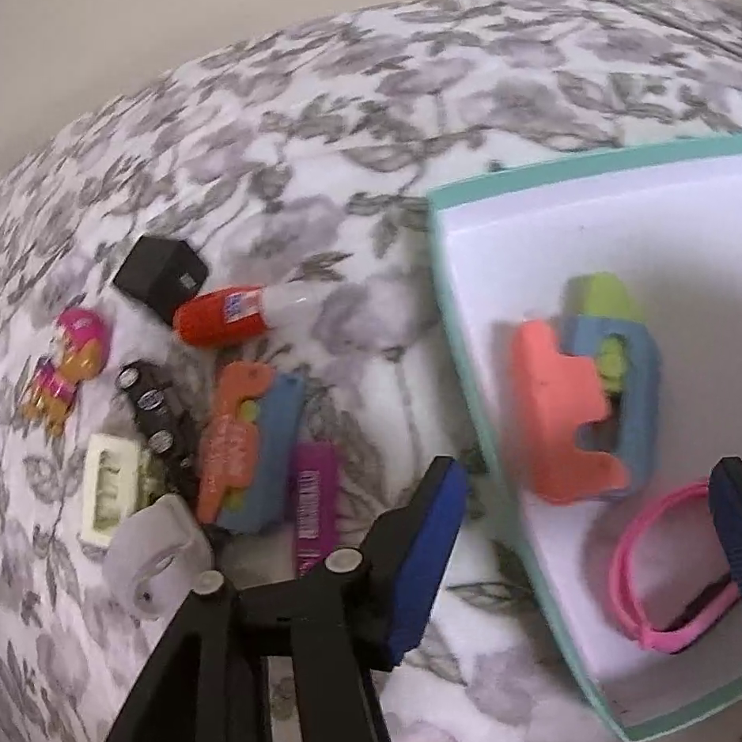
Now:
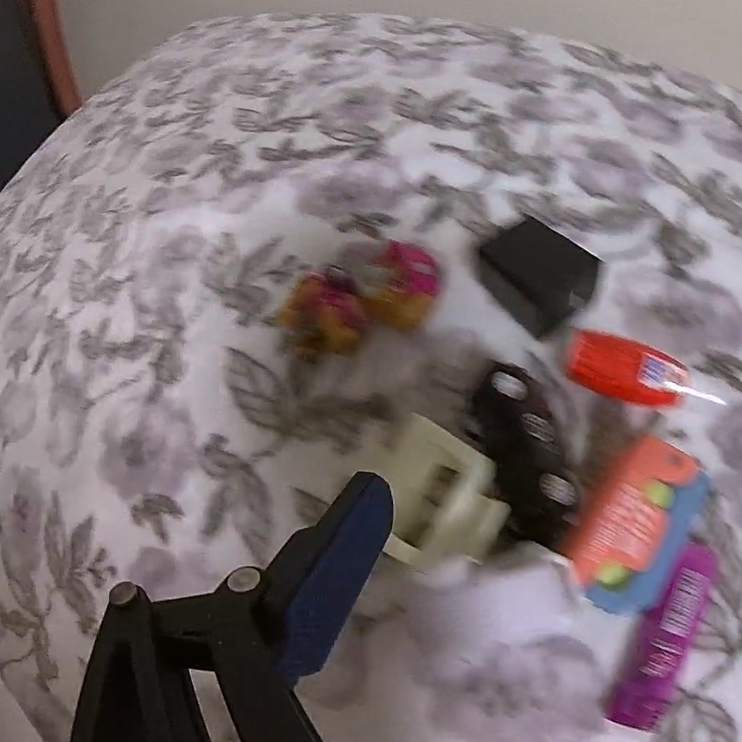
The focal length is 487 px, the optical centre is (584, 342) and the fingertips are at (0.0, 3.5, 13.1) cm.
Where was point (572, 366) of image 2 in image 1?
[184, 336]
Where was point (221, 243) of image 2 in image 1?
[2, 386]
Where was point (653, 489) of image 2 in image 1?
[244, 408]
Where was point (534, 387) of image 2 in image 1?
[154, 369]
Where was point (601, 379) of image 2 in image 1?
[203, 335]
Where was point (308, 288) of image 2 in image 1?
[39, 383]
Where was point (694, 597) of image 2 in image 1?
[315, 495]
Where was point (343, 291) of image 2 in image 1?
[51, 372]
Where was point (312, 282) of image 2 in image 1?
[37, 376]
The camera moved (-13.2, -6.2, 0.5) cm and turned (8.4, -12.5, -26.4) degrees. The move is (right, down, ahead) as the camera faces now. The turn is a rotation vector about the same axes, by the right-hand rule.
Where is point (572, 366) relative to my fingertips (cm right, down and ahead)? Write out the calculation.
Match in image 1: (184, 336)
Lens distortion: too large to triangulate
Estimated depth ≈ 21.0 cm
Right of the camera = (x - centre x) · depth / focal length = (572 - 584) · 21.0 / 487 = -0.5 cm
Down from the camera = (y - centre y) · depth / focal length = (366 - 342) · 21.0 / 487 = 1.0 cm
Offset = (right, down, depth) - fingertips = (-0.5, 1.0, 21.0) - (0.0, 3.5, 13.1) = (-0.5, -2.5, 7.9) cm
If I closed now, would that point be between the fingertips? no
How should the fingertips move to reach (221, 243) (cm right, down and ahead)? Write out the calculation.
Match in image 1: (2, 386)
Lens distortion: too large to triangulate
Estimated depth ≈ 23.5 cm
Right of the camera ≈ -22.5 cm
Down from the camera ≈ -6.1 cm
Offset = (right, down, depth) - fingertips = (-22.5, -6.1, 23.5) - (0.0, 3.5, 13.1) = (-22.5, -9.6, 10.4) cm
If I closed now, would that point be between the fingertips? no
